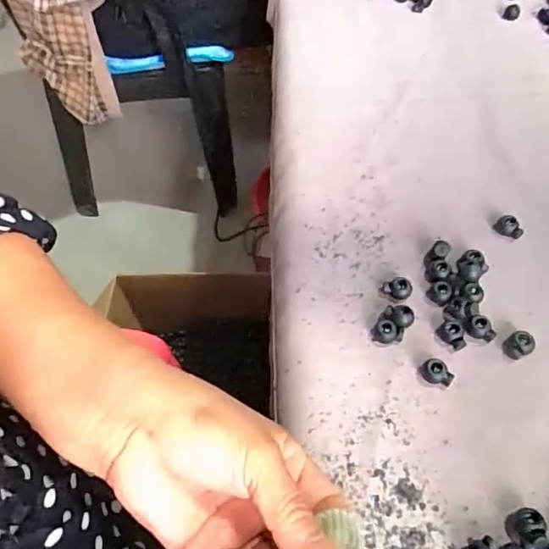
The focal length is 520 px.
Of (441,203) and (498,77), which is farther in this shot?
(498,77)

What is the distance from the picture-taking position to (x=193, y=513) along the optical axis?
0.25 m

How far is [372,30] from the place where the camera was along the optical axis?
56.4 cm

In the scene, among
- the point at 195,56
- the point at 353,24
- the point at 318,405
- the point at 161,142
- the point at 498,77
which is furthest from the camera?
the point at 161,142

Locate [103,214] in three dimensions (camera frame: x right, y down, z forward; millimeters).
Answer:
(-380, -133, 1165)

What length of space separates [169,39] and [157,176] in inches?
22.90

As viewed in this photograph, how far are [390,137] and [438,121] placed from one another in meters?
0.05

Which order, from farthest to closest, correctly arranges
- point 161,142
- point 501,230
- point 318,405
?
point 161,142
point 501,230
point 318,405

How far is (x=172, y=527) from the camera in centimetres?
24.0

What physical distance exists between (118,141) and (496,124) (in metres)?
1.09

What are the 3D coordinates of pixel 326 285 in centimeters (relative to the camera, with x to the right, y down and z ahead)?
(3.8, 0.8, 37.7)

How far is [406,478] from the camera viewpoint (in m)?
0.30

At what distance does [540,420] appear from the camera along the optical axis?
0.32 metres

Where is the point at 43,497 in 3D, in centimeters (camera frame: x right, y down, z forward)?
(-11.8, 11.4, 26.7)

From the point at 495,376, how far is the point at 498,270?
83 mm

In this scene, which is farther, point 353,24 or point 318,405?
point 353,24

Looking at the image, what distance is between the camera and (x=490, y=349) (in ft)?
1.14

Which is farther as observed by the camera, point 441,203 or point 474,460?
point 441,203

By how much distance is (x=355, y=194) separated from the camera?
16.97 inches

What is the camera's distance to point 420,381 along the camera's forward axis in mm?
335

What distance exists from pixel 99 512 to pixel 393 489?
169 millimetres

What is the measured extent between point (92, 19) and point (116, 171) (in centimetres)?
56.4

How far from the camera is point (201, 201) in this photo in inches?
54.14
